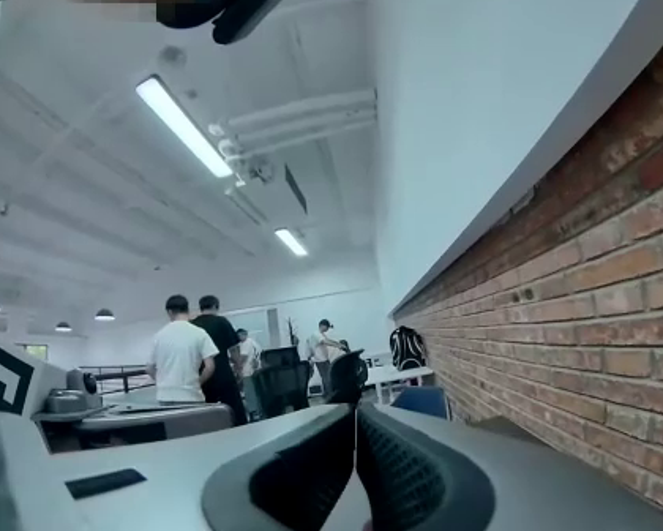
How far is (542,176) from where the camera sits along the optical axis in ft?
1.282

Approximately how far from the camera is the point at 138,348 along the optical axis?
13.519 ft

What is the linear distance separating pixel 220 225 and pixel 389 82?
3.779m

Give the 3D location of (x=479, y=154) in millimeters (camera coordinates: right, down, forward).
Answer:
(350, -276, 492)

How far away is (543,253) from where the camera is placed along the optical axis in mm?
473

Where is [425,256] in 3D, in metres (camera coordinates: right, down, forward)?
(0.474, -0.048, 1.155)

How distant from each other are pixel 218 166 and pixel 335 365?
212.4 centimetres

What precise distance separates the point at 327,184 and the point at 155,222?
2975 mm

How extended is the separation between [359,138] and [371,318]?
10.437 ft

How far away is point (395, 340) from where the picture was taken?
2.227m

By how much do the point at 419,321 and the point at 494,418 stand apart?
1.535 meters

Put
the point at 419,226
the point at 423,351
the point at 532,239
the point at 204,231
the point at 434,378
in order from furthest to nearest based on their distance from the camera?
the point at 204,231 > the point at 423,351 > the point at 434,378 > the point at 419,226 > the point at 532,239

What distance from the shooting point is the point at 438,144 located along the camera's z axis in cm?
73.3

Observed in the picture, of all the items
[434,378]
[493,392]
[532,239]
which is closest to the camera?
[532,239]

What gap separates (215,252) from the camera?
5.119 metres

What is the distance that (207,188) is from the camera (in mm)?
3169

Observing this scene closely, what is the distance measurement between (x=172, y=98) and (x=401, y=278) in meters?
2.298

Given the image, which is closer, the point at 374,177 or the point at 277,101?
the point at 277,101

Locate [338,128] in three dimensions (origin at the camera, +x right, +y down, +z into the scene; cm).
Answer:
(4.3, -115.1, 188.9)

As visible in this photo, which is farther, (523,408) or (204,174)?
(204,174)

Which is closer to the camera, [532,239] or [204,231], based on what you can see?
[532,239]

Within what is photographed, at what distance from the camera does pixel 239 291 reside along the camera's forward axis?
4.875m

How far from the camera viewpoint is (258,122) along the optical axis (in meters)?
1.757
